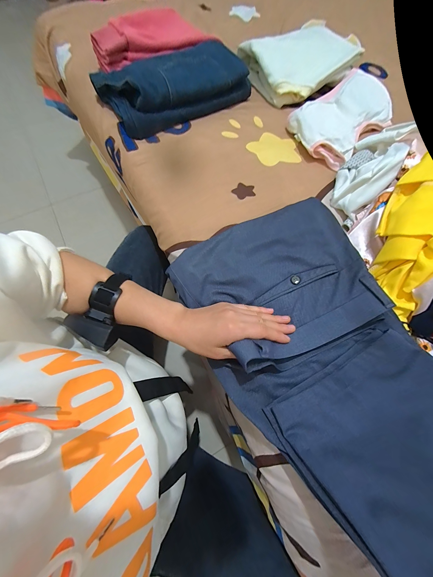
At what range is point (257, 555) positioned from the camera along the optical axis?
0.34 m

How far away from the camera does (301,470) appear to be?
0.817 feet

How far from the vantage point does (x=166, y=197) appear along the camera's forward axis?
447 mm

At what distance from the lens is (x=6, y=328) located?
0.22 metres

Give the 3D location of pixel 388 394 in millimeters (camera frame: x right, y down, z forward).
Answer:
(219, 135, 284)

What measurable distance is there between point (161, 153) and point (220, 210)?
198 millimetres

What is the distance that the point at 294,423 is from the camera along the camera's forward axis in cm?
28.1

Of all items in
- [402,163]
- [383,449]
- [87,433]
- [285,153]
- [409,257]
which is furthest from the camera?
[285,153]

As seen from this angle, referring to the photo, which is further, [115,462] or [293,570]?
[293,570]

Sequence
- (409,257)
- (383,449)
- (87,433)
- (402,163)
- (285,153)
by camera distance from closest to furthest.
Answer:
(87,433), (383,449), (409,257), (402,163), (285,153)

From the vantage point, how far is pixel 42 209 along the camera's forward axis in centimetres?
103.4

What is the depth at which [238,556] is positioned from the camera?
1.136 feet

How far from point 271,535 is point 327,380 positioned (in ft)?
0.88

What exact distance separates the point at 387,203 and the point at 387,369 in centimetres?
26.2

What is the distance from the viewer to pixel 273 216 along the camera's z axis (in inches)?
15.58

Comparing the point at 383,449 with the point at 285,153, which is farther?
the point at 285,153

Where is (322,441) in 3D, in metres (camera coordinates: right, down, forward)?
(0.123, 0.179, 0.260)

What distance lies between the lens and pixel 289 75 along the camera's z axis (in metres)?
0.52

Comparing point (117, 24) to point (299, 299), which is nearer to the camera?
point (299, 299)

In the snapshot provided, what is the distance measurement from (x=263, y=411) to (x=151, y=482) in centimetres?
15.4

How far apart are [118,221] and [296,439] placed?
3.936 ft

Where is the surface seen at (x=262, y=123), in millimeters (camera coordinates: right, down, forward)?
(109, -392, 528)

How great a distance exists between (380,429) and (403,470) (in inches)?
1.68
